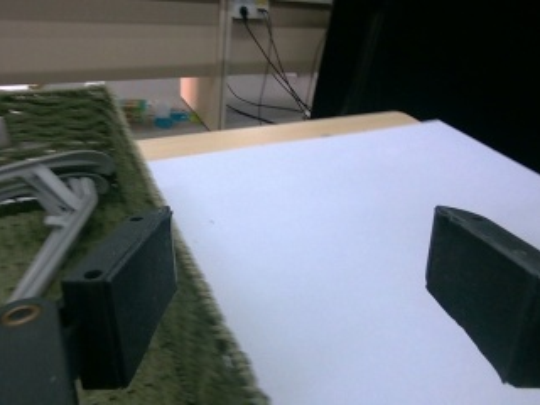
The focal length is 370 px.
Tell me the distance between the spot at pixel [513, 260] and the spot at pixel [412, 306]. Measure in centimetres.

Roughly 28.8 centimetres.

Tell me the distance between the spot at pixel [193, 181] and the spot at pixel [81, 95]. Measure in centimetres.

Roughly 15.5 centimetres.

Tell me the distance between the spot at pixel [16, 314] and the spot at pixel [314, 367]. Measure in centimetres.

Roughly 24.9 centimetres.

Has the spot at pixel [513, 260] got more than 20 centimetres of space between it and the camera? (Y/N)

N

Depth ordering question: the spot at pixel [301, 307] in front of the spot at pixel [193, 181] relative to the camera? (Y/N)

Y

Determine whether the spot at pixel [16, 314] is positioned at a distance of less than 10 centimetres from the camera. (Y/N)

Y

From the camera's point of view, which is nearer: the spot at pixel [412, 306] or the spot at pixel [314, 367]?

Pretty sure it's the spot at pixel [314, 367].

